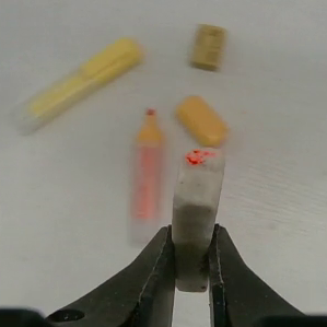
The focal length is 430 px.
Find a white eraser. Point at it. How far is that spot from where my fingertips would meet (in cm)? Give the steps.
Where the fingertips would meet: at (193, 238), depth ≈ 14.9 cm
White eraser: at (198, 195), depth ≈ 11.2 cm
Forward = object depth − fingertip depth = 11.2 − 14.9 = -3.7 cm
Right of the fingertips ≈ 0.3 cm
Down from the fingertips ≈ -1.5 cm
Total distance = √(forward² + right² + down²) = √((-3.7)² + 0.3² + (-1.5)²) = 4.0 cm
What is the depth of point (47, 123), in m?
0.354
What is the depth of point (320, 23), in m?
0.342
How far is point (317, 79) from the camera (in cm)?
33.6
